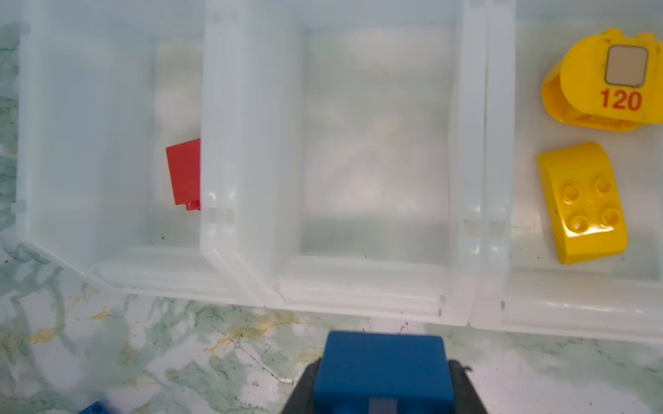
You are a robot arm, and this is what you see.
**Question:** How far are the spot at (x=547, y=406) and the spot at (x=574, y=150) from each other?
1) 3.2 inches
2) 5.8 inches
**Answer:** 2)

**Question:** what depth is the spot at (x=84, y=393) at
1) 18.8 inches
2) 12.2 inches
**Answer:** 2)

**Question:** How far is the spot at (x=616, y=378) from me, looking through this camera?
1) 7.5 inches
2) 3.4 inches
3) 16.3 inches
4) 35.8 inches
**Answer:** 1)

**Question:** From this vantage point, how far off is the spot at (x=611, y=49)?
1) 5.9 inches
2) 12.2 inches
3) 24.9 inches
**Answer:** 1)

